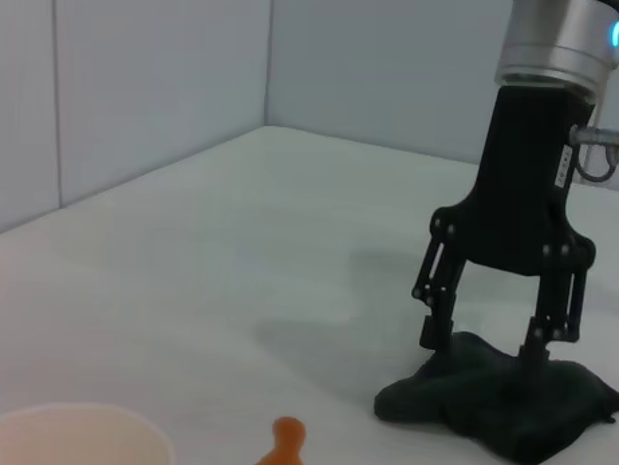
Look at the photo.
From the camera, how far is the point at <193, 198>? Approximately 741mm
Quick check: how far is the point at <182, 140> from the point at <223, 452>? Approximately 488mm
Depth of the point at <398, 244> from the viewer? Approximately 692mm
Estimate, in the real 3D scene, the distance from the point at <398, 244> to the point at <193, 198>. Approximately 191mm
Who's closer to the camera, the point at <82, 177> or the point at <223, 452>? The point at <223, 452>
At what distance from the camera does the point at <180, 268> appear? Approximately 601mm
